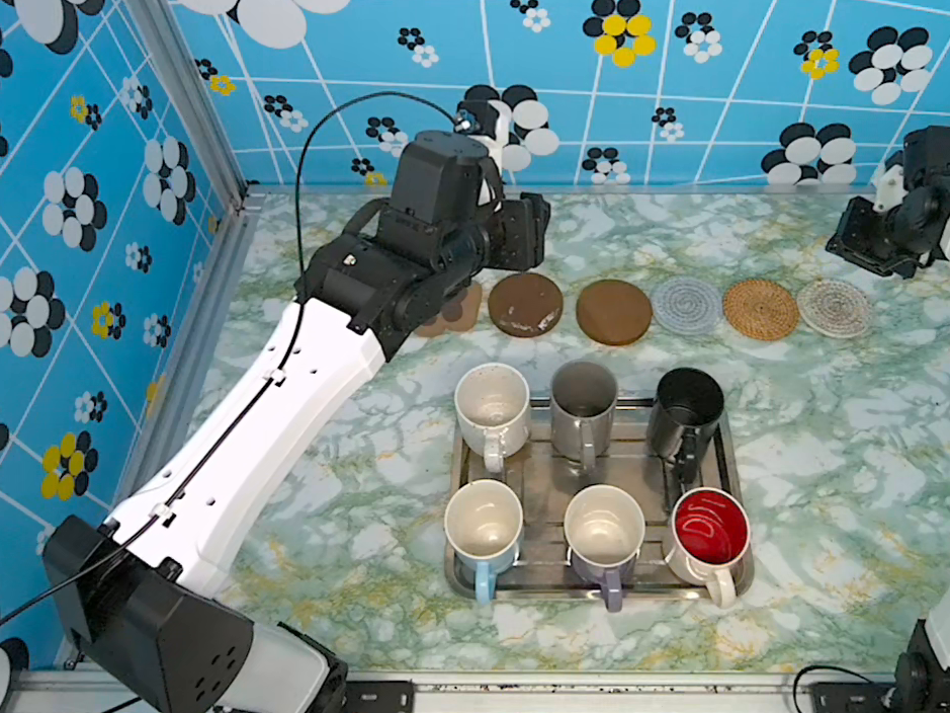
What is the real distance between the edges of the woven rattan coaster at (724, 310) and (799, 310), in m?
0.106
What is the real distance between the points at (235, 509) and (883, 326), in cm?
91.0
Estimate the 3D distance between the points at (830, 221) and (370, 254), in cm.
88.0
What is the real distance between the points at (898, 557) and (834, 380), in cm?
23.5
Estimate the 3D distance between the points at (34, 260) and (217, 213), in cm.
45.9
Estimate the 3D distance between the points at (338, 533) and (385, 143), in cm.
60.6
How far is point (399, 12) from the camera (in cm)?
102.6
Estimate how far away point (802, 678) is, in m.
0.763
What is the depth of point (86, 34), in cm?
89.1
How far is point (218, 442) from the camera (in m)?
0.444
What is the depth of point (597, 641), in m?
0.803
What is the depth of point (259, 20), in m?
1.016
